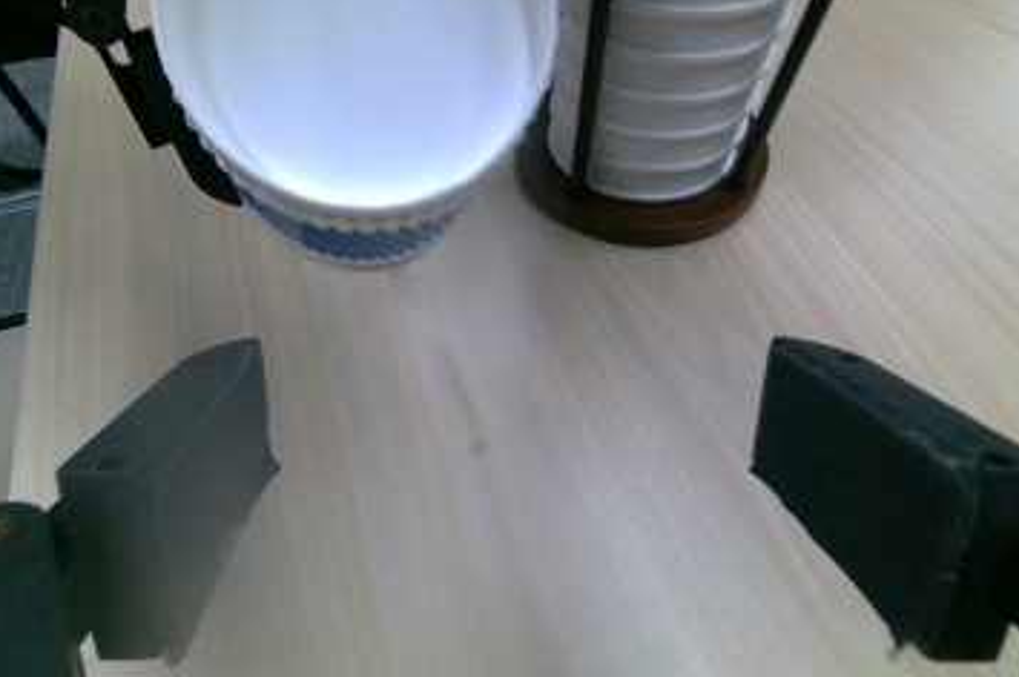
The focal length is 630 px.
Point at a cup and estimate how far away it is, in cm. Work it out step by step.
Pixel: (357, 93)
Endpoints: (196, 127), (523, 127)
Apparent span = 523 - 196 = 327 px
Actual span ≈ 4.7 cm
Depth = focal length × actual span / apparent span = 630 × 4.7 / 327 = 9.1 cm
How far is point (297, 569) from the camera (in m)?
0.185
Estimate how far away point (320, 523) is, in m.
0.193
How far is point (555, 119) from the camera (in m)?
0.253
